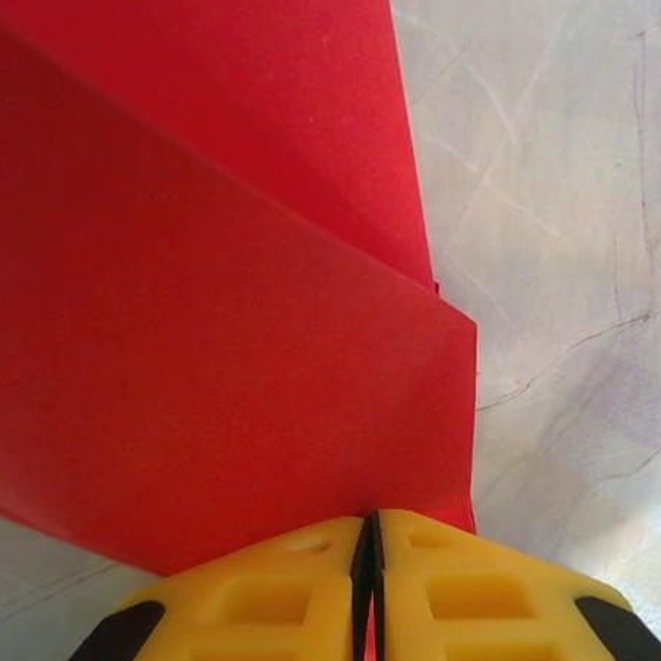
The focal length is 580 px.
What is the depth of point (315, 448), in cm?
7.8
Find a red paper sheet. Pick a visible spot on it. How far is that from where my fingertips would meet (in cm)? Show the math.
Where the fingertips would meet: pixel (364, 538), depth ≈ 9.3 cm
Red paper sheet: pixel (155, 371), depth ≈ 6.1 cm
Forward = object depth - fingertip depth = 6.1 - 9.3 = -3.2 cm
Right of the fingertips ≈ -2.3 cm
Down from the fingertips ≈ -3.0 cm
Distance = √(forward² + right² + down²) = √((-3.2)² + (-2.3)² + (-3.0)²) = 5.0 cm
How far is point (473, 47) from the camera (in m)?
0.068
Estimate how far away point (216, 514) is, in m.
0.072
